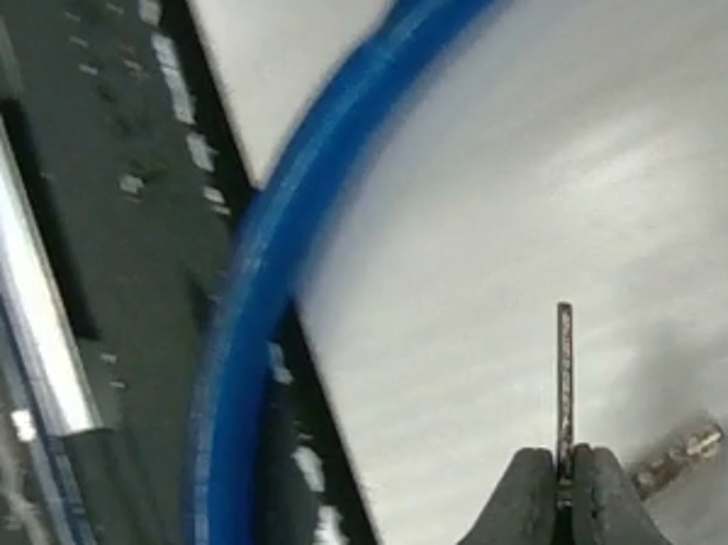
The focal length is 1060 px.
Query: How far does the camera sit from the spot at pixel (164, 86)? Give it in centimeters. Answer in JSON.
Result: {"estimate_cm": 21.2}
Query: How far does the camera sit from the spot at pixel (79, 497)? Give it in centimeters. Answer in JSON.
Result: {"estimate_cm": 22.3}
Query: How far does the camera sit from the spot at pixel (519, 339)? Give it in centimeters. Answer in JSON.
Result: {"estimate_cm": 16.9}
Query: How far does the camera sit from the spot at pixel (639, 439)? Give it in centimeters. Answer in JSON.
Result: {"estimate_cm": 15.7}
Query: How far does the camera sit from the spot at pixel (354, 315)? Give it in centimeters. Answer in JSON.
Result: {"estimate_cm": 18.8}
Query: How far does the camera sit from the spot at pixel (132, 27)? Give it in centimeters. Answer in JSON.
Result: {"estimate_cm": 21.6}
